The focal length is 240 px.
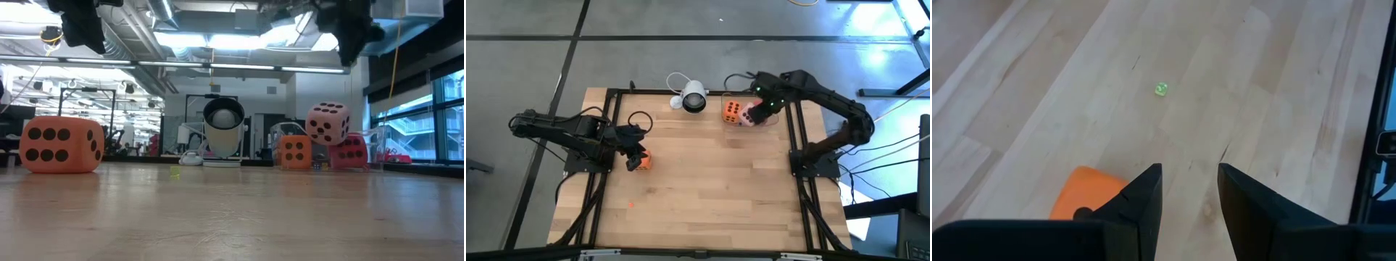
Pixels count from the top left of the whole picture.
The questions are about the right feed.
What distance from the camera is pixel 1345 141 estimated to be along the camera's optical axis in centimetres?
38.7

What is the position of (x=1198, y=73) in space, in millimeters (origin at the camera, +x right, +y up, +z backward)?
(46, 86, -334)

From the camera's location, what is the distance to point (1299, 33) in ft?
1.315

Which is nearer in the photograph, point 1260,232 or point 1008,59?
point 1260,232

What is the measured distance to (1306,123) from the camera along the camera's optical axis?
37.1 cm

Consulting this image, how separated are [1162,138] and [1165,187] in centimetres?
6.1

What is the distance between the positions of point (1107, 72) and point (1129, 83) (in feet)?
0.102

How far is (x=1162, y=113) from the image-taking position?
308 millimetres

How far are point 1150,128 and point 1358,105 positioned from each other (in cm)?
37.9

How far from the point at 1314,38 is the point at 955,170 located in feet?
1.789

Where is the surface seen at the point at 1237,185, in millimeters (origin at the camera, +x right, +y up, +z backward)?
(25, -18, -82)

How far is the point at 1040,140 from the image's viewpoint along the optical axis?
10.35 inches

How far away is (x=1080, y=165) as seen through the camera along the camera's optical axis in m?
0.270

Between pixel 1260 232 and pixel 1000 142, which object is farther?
pixel 1000 142

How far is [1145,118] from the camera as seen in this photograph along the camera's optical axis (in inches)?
11.84

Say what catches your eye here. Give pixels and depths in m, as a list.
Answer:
- die (1161, 89): 0.314 m

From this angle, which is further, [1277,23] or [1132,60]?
[1277,23]

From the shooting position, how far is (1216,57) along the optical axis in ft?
1.139
